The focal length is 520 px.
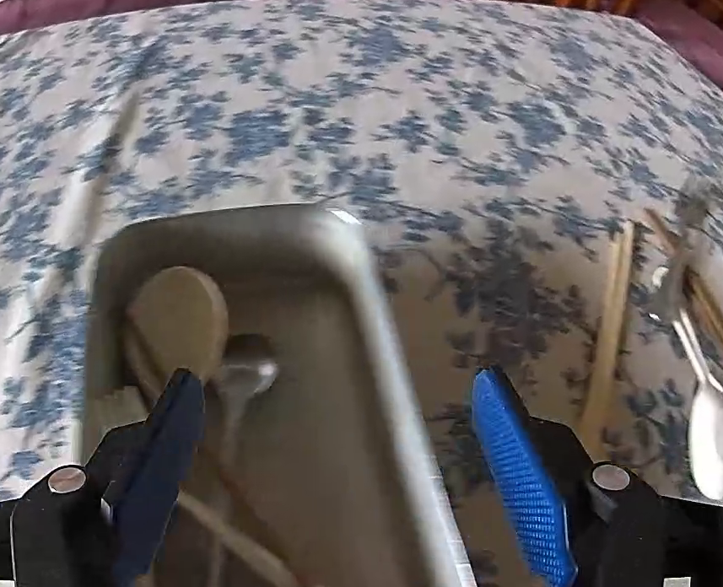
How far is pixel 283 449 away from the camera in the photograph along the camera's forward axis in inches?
8.68

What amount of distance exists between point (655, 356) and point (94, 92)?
0.473m

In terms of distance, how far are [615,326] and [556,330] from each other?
0.038 meters

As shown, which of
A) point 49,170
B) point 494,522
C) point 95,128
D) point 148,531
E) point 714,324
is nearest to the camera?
point 148,531

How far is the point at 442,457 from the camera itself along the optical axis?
226 mm

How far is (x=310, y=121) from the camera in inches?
14.78

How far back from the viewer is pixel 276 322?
0.259 metres

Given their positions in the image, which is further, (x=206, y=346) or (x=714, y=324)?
(x=714, y=324)

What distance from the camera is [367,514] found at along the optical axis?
206mm

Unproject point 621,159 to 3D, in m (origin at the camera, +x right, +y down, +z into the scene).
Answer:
(0.219, -0.107, 0.385)

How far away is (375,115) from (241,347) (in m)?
0.228

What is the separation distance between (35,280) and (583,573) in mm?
301

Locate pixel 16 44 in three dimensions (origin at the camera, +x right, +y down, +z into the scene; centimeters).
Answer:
(-39.6, -27.7, 44.6)

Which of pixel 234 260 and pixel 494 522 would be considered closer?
pixel 494 522

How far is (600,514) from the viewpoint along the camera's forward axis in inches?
2.86

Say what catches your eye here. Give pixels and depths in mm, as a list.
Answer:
- metal fork [675,288]: 300 mm
- metal spoon [245,376]: 236 mm
- white spoon [713,431]: 214 mm
- metal tray [334,346]: 255 mm
- wooden spoon [181,313]: 228 mm

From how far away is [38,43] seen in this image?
0.448 m

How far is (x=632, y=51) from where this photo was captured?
21.69 inches
